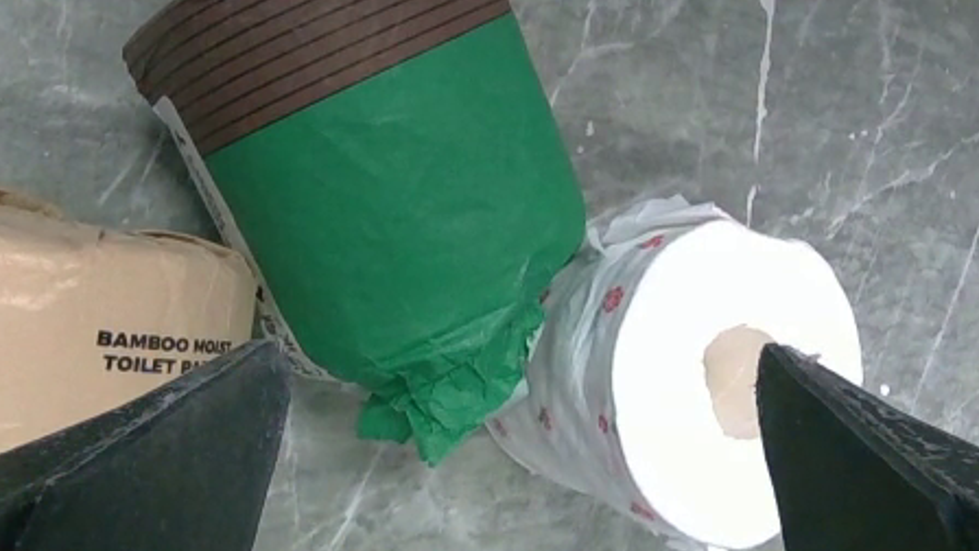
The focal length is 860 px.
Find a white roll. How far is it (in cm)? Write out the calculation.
Location: (630, 414)
Opposite edges: (619, 511), (753, 235)
Size in pixels = √((753 − 619)² + (511 − 235)²) = 307 px
Physical size ≈ 10.2 cm
Depth = focal length × physical size ÷ size in pixels = 860 × 10.2 ÷ 307 = 28.6 cm
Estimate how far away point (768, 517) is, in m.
0.288
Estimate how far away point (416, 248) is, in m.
0.245
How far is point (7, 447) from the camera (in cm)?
18.8
